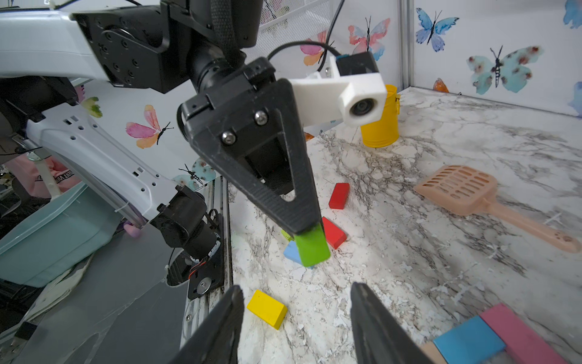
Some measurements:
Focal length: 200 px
1. does the tool need to go right to center on the yellow rectangular wooden block seen at (x=263, y=305)
nope
2. L/R offset to the pink wooden block seen at (x=528, y=349) from the tips, in inches? Answer in a sentence.
I'd say 9.0 inches to the right.
3. vertical offset of the pink wooden block seen at (x=528, y=349) from the tool axis in the tool frame, in inches? Answer in a sentence.
Offset is 5.4 inches down.
